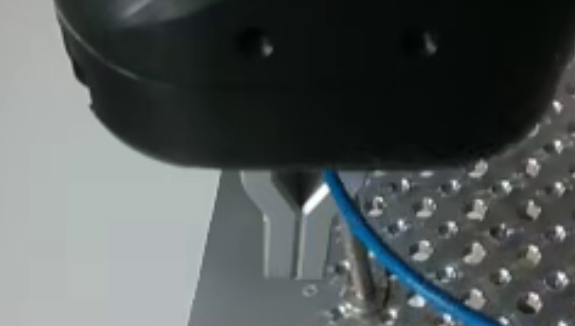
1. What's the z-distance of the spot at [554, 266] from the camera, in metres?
0.29
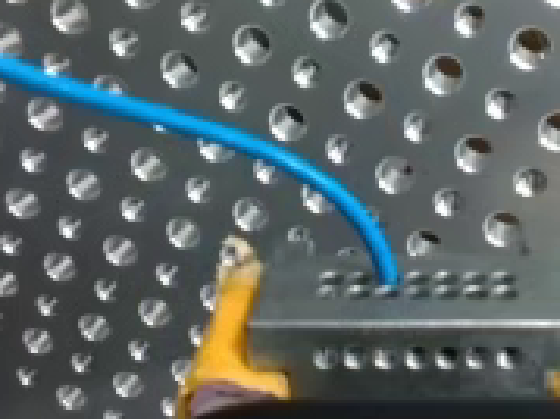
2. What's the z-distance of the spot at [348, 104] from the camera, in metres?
0.22
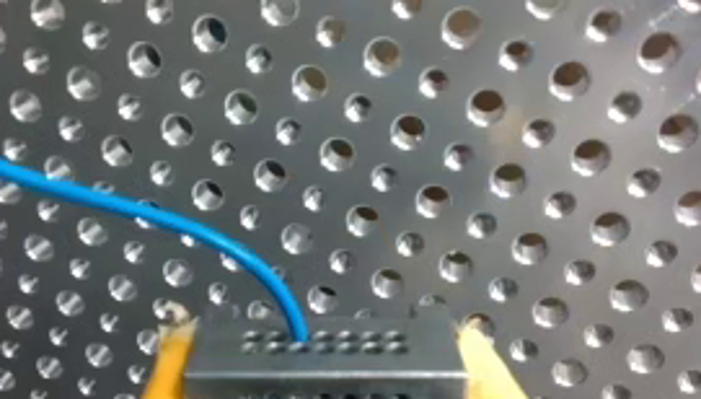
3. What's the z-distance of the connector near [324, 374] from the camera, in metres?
0.11
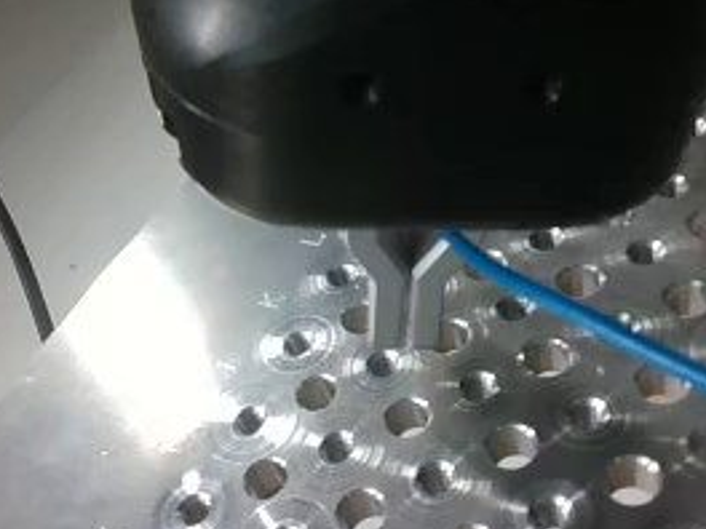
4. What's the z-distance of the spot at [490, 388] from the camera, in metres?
0.15
